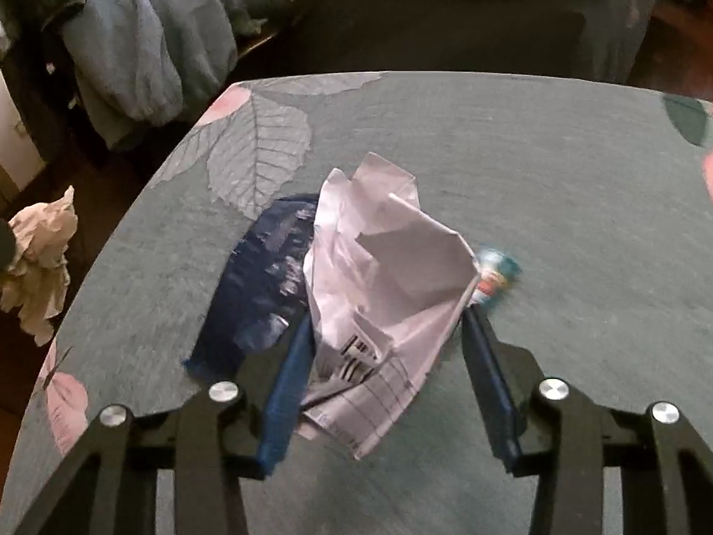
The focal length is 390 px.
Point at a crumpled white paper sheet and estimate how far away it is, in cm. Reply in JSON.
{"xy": [383, 284], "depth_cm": 11.5}
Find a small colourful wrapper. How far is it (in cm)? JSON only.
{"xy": [494, 275], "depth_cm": 17.7}
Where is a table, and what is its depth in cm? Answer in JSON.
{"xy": [580, 177], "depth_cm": 22.3}
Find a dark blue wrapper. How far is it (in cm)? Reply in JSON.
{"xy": [263, 284], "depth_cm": 18.3}
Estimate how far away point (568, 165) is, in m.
0.23
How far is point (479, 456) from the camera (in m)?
0.13
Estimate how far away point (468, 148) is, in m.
0.26
